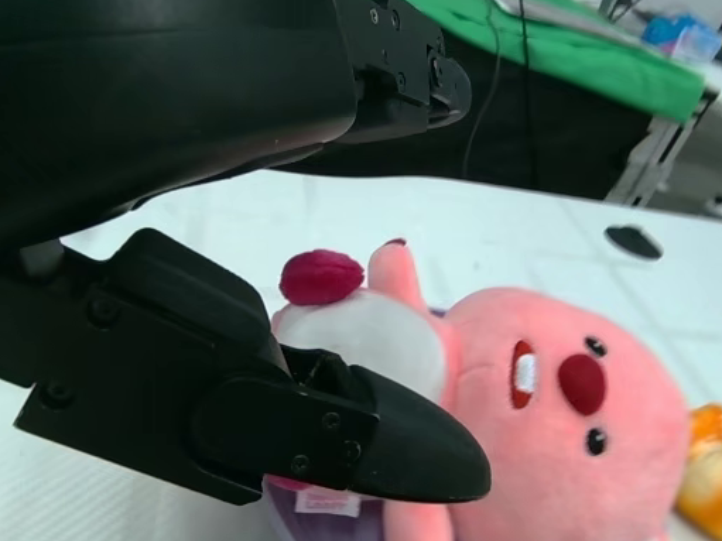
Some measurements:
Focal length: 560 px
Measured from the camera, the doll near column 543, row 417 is 20.5 cm away.
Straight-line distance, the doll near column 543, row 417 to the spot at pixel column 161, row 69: 18.6 cm.
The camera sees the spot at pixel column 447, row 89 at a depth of 14.4 cm.
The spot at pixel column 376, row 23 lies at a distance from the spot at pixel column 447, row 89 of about 3.2 cm.
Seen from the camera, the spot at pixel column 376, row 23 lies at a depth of 11.9 cm.
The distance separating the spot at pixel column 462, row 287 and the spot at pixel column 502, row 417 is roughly 22.6 cm.
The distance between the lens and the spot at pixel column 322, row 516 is 23.0 cm.
